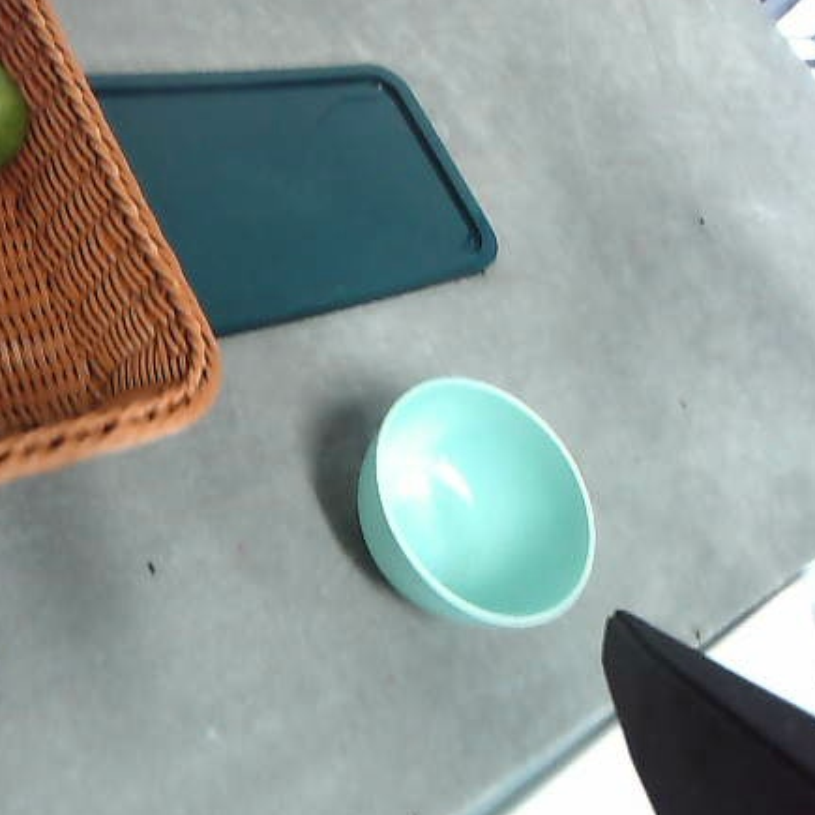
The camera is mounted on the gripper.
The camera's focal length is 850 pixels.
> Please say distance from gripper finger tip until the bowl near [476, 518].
Approximately 33.5cm.
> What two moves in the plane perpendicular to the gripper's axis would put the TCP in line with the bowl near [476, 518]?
9.1cm right and 12.5cm down.
